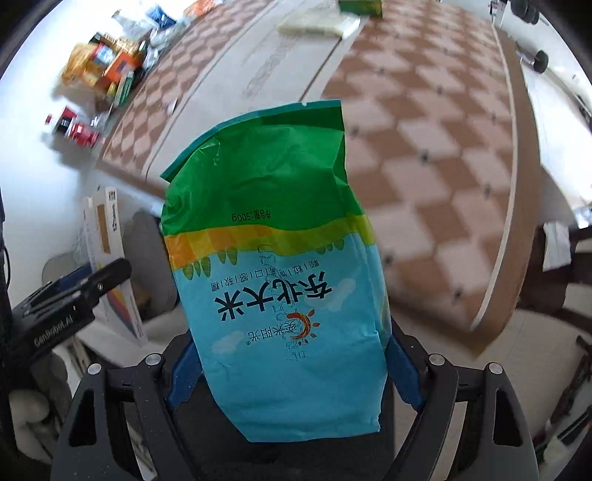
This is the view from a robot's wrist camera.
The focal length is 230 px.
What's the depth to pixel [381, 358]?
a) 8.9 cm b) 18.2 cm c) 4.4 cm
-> a) 8.9 cm
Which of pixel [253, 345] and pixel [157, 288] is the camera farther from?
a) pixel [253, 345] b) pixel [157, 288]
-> b) pixel [157, 288]
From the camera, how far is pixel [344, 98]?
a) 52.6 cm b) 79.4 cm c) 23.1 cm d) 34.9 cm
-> c) 23.1 cm
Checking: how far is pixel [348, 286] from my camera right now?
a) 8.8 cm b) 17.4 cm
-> a) 8.8 cm
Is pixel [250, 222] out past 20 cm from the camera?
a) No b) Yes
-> a) No
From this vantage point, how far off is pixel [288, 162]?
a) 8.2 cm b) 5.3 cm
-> a) 8.2 cm
